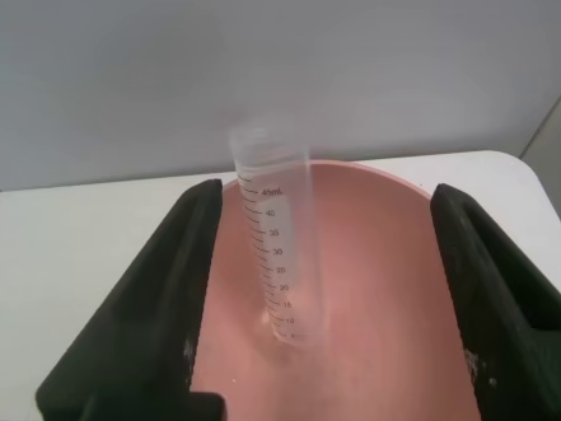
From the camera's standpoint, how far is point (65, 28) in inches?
7.94

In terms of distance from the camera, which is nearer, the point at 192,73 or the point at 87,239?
the point at 192,73

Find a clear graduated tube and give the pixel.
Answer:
(274, 248)

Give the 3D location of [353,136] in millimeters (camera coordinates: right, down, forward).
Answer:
(50, -51, 285)

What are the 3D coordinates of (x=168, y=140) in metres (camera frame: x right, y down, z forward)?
(-0.072, -0.045, 0.270)

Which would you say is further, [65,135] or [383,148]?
[383,148]

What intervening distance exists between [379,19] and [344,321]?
0.160 meters

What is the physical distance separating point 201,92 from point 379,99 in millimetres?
110

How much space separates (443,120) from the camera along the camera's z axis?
11.10 inches

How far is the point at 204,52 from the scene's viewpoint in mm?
220

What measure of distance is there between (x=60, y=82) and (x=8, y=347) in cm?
14.9

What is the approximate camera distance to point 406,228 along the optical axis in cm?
20.0

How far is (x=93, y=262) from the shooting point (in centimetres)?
25.8

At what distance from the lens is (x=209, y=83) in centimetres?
23.7

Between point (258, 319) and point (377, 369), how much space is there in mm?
66

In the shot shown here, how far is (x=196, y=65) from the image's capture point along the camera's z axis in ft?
0.743

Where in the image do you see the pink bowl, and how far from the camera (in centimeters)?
(382, 275), 21.6 centimeters

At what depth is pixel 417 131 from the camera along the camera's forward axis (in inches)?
11.30

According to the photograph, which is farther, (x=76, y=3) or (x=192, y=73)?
(x=192, y=73)
